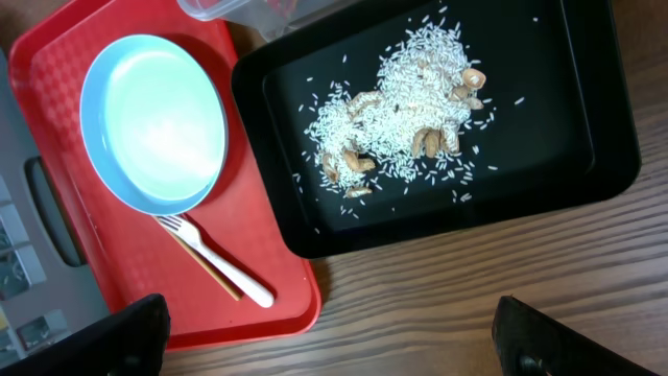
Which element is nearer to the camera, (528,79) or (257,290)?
(528,79)

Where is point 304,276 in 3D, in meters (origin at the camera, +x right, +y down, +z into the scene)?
(-0.028, 0.093, 0.355)

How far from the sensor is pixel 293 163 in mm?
330

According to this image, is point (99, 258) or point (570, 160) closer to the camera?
point (570, 160)

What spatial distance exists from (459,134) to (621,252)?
0.520ft

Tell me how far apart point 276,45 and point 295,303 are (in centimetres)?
25.8

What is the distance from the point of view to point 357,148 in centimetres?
30.6

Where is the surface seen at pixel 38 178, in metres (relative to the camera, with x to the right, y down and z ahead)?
(-0.364, -0.011, 0.417)

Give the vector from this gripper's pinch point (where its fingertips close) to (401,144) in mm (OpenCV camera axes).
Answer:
(61, -72, 199)

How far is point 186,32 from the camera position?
1.097ft

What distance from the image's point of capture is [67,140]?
41.2cm

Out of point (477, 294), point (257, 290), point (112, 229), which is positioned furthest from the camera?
point (112, 229)

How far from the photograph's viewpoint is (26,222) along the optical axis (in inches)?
15.71

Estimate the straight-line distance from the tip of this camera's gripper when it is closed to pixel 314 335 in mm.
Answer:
304

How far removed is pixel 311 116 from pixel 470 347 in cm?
26.6

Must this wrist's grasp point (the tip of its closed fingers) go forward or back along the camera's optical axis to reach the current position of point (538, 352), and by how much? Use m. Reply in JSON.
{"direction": "back", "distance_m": 0.019}

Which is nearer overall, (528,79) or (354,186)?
(528,79)

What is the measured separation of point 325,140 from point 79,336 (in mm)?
262

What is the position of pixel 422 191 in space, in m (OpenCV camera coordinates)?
(0.081, 0.004, 0.300)

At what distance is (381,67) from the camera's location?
287mm

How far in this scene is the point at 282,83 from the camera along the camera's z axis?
316 mm

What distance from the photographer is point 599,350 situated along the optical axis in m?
0.063

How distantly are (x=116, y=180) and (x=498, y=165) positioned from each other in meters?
0.401

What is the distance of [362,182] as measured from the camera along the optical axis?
313 mm

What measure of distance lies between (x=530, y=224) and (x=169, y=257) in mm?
385

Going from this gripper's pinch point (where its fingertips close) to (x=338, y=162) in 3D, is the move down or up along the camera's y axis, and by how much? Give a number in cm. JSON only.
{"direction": "up", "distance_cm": 5.8}

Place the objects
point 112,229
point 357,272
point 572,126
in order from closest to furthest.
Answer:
point 572,126 < point 357,272 < point 112,229
